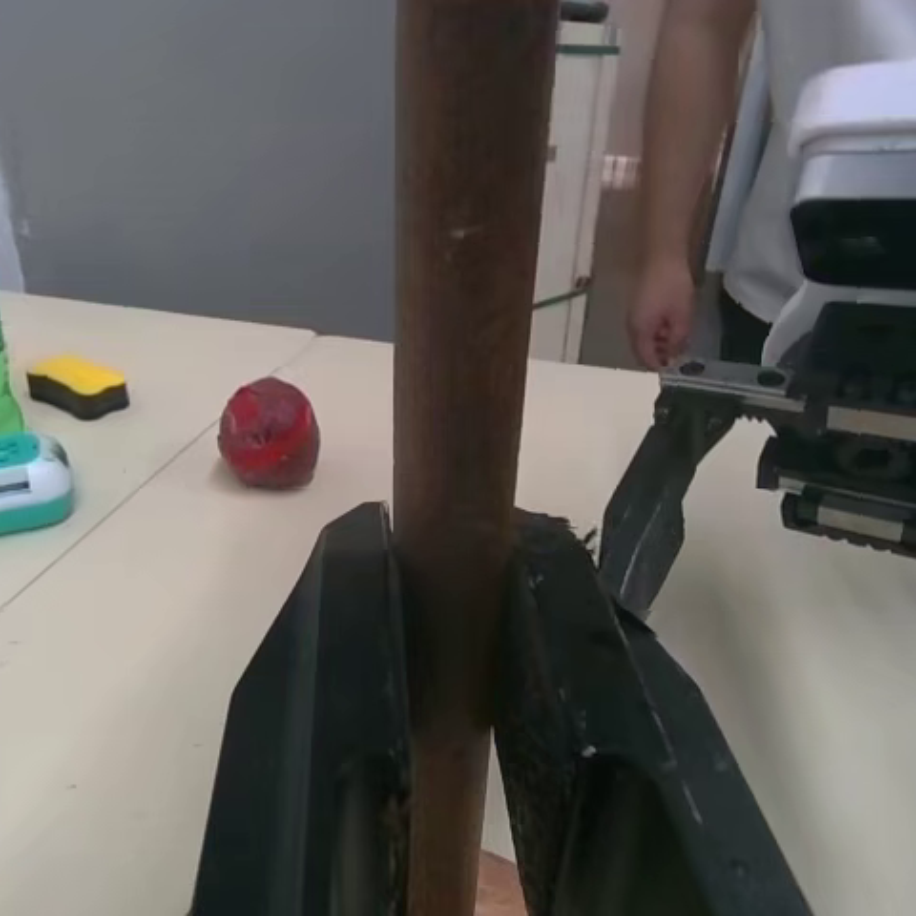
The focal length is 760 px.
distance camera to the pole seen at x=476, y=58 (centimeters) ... 6.2
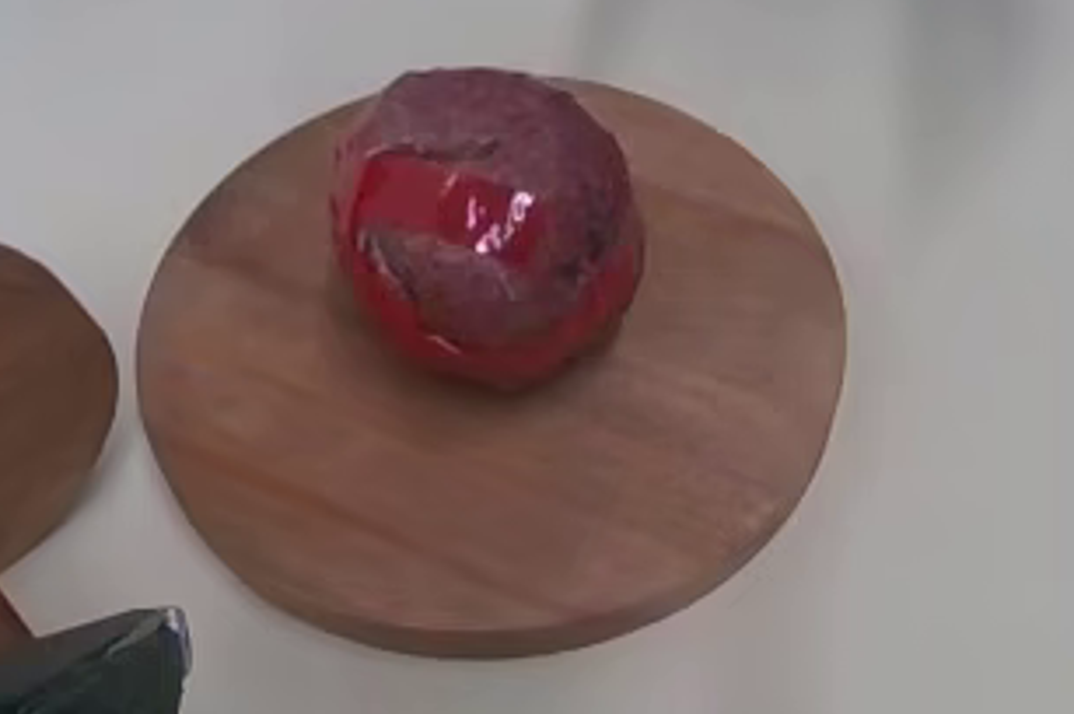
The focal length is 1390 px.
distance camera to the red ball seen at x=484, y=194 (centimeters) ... 22.7
